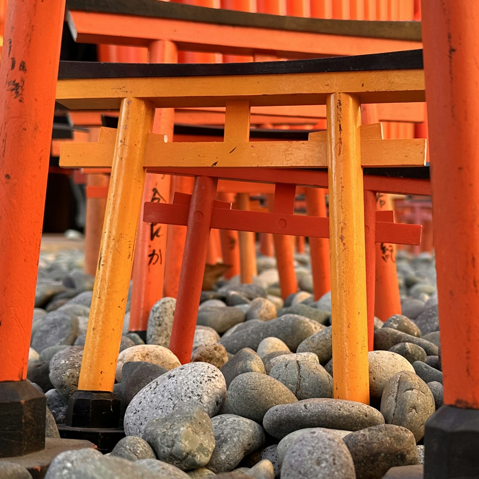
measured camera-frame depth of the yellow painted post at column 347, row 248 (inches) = 29
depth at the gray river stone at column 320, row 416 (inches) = 28
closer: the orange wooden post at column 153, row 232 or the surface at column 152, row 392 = surface at column 152, row 392
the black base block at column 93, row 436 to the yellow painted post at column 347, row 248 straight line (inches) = 9
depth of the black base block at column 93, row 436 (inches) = 29
